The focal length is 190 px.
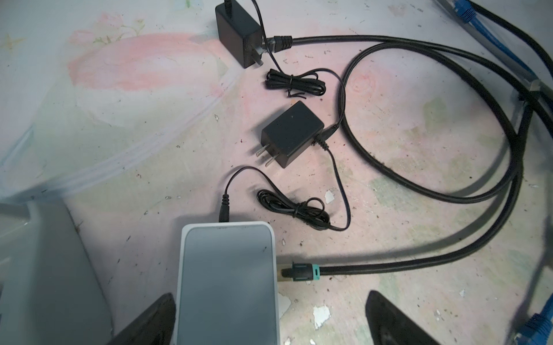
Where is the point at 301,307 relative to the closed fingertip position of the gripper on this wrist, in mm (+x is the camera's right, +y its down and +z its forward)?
(27, 39, 63)

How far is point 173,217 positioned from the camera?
0.169 metres

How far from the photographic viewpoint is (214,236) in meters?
0.146

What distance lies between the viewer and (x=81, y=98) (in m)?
0.197

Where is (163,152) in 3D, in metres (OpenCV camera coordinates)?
(-0.102, -0.033, 0.186)

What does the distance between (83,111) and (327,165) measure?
0.248m

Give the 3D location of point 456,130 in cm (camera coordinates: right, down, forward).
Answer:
(21.5, -6.2, 22.2)

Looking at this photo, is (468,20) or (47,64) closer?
(47,64)

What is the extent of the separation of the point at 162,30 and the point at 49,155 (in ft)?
0.571

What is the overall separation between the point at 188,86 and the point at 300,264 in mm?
204

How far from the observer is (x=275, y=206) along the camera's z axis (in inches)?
6.51

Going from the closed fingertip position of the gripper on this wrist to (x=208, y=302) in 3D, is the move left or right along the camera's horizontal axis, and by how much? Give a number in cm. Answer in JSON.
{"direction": "left", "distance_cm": 4.1}

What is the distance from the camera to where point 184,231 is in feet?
0.477

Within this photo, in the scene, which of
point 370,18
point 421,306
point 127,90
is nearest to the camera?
point 421,306

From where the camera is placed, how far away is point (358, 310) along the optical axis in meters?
0.159

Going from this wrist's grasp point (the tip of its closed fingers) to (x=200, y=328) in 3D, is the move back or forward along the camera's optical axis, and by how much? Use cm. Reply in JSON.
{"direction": "forward", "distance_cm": 3.4}

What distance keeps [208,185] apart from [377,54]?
0.854 feet

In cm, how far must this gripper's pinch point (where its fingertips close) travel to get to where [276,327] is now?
5.2

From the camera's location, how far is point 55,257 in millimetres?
131

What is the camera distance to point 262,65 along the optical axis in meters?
0.228

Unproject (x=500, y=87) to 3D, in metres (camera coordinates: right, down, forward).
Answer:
(0.294, -0.122, 0.247)

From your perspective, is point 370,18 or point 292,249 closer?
point 292,249

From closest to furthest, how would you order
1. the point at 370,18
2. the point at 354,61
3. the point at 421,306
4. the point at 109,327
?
the point at 109,327 → the point at 421,306 → the point at 354,61 → the point at 370,18

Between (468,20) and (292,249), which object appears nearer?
(292,249)

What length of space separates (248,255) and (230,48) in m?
0.214

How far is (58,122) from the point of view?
7.38 inches

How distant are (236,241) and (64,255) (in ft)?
0.400
